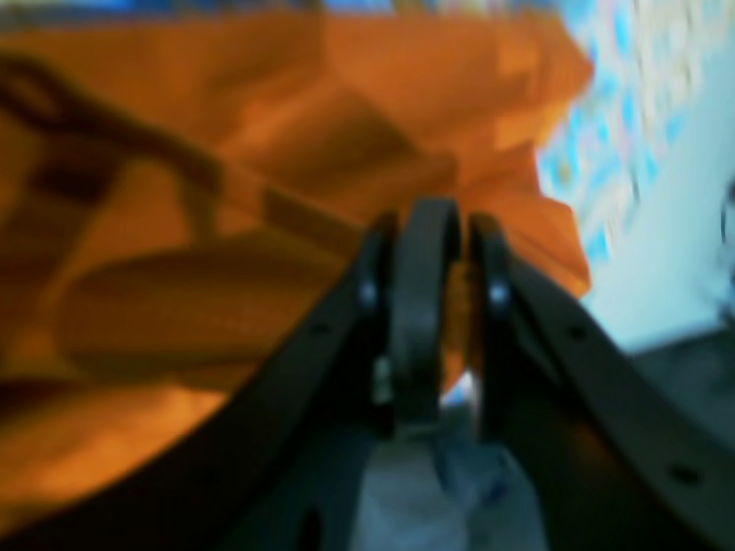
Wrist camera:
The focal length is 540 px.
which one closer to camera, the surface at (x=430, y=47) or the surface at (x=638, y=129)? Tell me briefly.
Looks like the surface at (x=430, y=47).
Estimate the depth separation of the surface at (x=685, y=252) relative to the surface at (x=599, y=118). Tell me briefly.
11.2cm behind.
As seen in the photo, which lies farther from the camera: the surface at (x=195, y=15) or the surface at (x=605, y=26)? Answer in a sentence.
The surface at (x=605, y=26) is further away.
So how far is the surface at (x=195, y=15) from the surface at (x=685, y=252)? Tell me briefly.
Estimated: 32.4cm.
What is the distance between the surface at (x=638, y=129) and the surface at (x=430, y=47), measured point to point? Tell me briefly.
13.8cm
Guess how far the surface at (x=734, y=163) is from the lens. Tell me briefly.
Approximately 30.1cm.
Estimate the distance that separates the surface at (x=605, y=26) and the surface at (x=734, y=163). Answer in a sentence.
I'd say 16.9cm.
